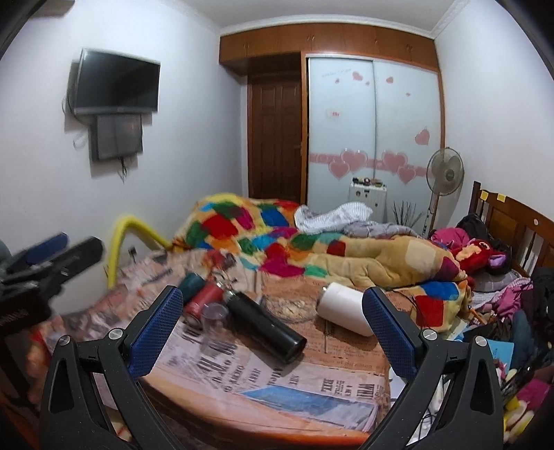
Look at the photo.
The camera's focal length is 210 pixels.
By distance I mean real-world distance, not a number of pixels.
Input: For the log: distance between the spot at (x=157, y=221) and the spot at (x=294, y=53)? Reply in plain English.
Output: My estimate is 2.197 meters.
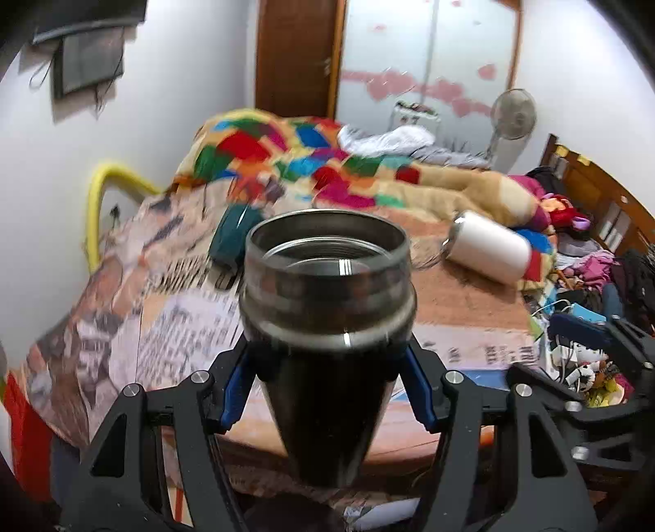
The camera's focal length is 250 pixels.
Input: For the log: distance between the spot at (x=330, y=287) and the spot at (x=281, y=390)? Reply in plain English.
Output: My estimate is 0.046 meters.
